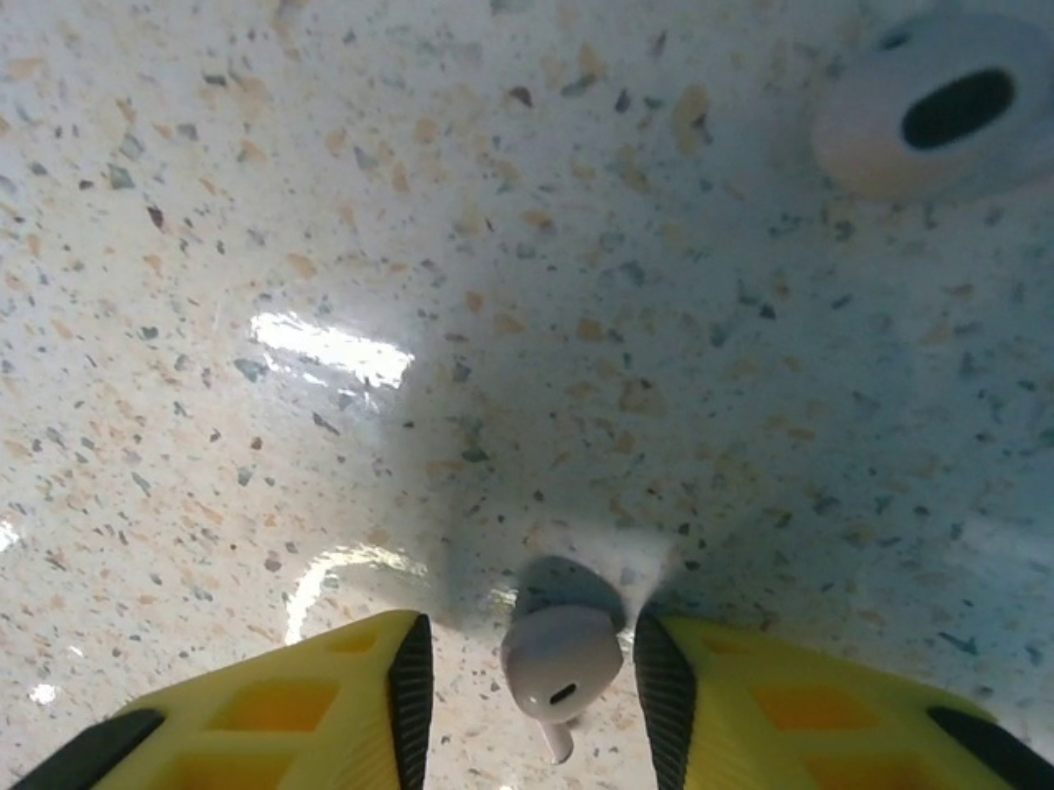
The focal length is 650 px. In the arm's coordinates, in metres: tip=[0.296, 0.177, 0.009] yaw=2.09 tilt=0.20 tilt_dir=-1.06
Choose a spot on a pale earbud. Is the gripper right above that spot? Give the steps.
Pale earbud: at (560, 650)
Spot straight below the gripper: (538, 640)
Offset right in the picture ≈ 0.003 m
Offset up in the picture ≈ 0.002 m
Picture right, in the arm's axes = (cos(yaw), sin(yaw)) = (cos(2.09), sin(2.09)) = (-0.496, 0.868)
Picture up, in the arm's axes = (-sin(yaw), cos(yaw)) = (-0.868, -0.496)
Move = offset right * picture right + offset up * picture up = 0.003 * (-0.496, 0.868) + 0.002 * (-0.868, -0.496) = (-0.003, 0.002) m
Target = tip + move = (0.296, 0.177) + (-0.003, 0.002) = (0.293, 0.179) m
Length of the move = sqrt((-0.003)^2 + 0.002^2) = 0.004 m
Lined up (within 0.02 m)? 0.004 < 0.02, so yes
